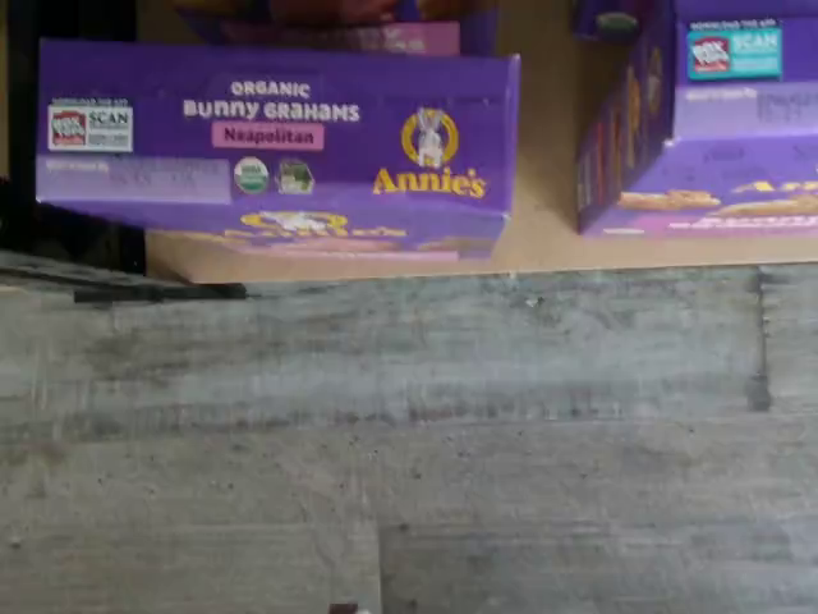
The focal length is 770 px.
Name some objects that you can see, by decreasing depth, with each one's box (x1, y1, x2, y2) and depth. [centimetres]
purple cracker box: [37, 41, 520, 258]; 21.6 cm
purple cracker box: [578, 0, 818, 237]; 21.1 cm

